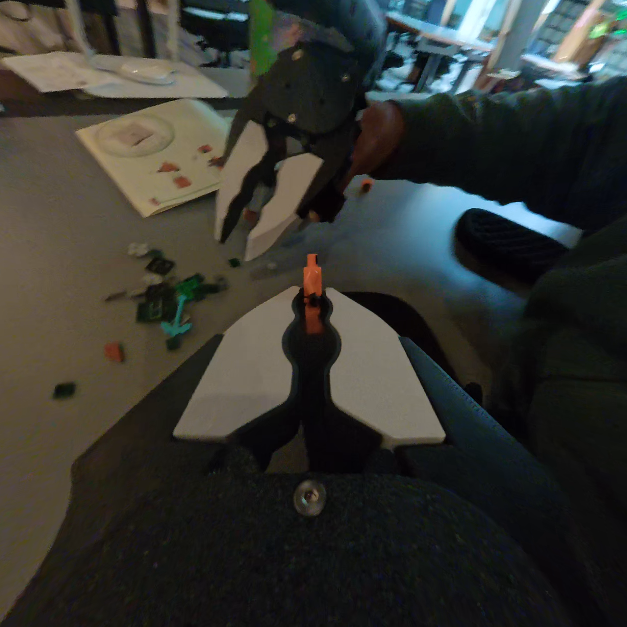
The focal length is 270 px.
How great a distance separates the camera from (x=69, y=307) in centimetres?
19.1

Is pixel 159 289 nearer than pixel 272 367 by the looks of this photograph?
No

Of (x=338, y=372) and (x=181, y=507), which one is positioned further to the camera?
(x=338, y=372)

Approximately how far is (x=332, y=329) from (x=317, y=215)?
143mm

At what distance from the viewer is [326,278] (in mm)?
272

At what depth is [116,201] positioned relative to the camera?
0.868 ft

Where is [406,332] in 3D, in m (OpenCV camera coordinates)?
(0.079, 0.016, 0.230)

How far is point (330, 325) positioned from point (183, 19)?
112.85 inches

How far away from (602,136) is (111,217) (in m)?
0.458

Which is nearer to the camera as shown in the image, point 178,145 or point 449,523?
point 449,523

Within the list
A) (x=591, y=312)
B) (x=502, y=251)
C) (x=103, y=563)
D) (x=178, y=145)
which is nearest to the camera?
(x=103, y=563)

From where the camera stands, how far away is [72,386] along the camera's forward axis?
16.3 cm

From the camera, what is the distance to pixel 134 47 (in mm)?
2497

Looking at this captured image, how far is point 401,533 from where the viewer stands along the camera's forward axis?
0.045 meters

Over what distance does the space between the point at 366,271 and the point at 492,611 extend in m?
0.272

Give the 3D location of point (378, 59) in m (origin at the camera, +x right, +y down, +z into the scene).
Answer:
(0.046, -0.181, 0.191)

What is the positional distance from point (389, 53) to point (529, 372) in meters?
4.059

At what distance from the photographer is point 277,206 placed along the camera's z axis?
0.199 metres

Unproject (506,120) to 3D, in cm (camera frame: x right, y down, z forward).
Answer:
(18.3, -18.3, 25.4)

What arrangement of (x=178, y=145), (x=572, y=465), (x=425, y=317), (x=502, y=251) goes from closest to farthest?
(x=572, y=465)
(x=425, y=317)
(x=178, y=145)
(x=502, y=251)

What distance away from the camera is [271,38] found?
52.0 centimetres

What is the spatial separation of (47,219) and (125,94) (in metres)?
0.291

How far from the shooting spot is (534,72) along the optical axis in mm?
3382
